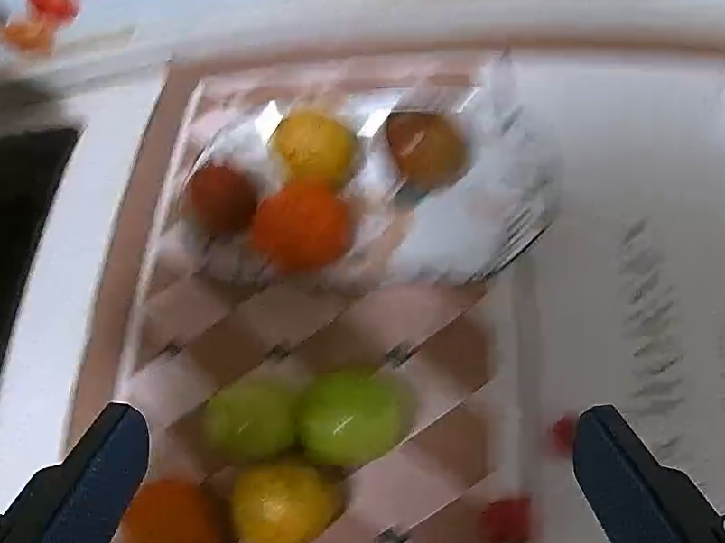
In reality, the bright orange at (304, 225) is 6.3 centimeters wide.
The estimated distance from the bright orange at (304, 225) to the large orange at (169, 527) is 20.9 centimeters.
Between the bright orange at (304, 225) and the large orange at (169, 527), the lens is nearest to the large orange.
